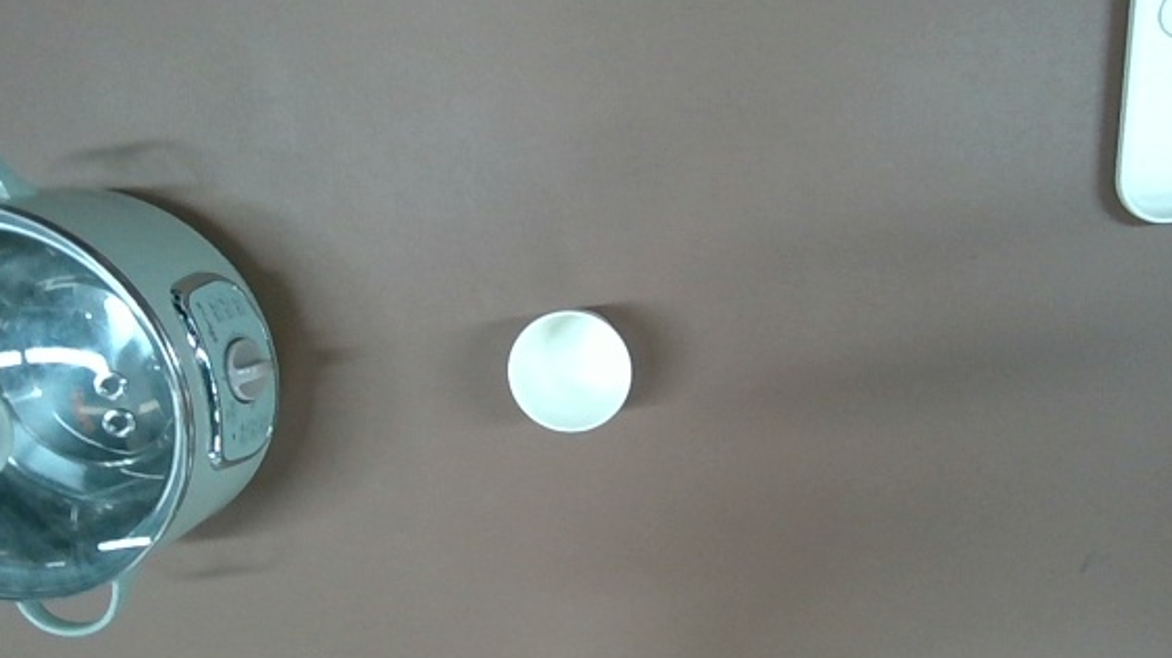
true width of the set-down cup seen at [569, 371] - 0.08 m.
the set-down cup seen at [569, 371] depth - 0.51 m.
